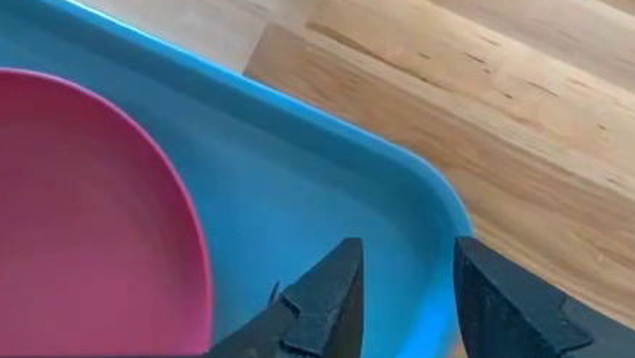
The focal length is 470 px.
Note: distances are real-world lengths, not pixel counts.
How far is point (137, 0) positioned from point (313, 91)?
0.416 ft

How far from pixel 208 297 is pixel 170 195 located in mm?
60

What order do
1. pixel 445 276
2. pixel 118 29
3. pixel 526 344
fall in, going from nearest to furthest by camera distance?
pixel 526 344 → pixel 445 276 → pixel 118 29

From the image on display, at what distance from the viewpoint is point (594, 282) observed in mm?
258

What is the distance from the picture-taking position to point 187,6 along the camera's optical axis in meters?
0.306

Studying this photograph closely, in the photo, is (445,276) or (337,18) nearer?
(445,276)

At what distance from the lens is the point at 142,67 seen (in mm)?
299

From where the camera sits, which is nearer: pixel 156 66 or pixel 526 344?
pixel 526 344

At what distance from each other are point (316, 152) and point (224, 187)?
59 mm

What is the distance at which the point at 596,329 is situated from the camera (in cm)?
6.1

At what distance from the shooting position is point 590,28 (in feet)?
0.880

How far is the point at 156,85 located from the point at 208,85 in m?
0.038

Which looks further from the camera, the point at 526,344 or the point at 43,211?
the point at 43,211

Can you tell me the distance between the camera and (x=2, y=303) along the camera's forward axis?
304mm

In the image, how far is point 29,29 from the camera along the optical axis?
0.316 meters

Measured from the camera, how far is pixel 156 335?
28.8cm

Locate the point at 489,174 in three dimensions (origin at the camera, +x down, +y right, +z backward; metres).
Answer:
(-0.003, 0.102, -0.271)

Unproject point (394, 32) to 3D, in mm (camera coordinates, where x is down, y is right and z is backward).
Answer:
(-89, 48, -286)

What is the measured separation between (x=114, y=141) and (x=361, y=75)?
0.146 m

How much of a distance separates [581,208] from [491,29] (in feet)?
0.392

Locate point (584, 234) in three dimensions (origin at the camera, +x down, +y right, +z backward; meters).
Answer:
(0.032, 0.156, -0.260)

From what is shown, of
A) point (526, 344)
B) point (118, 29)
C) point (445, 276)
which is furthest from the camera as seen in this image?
point (118, 29)

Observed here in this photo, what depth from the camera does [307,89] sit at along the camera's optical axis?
0.954ft
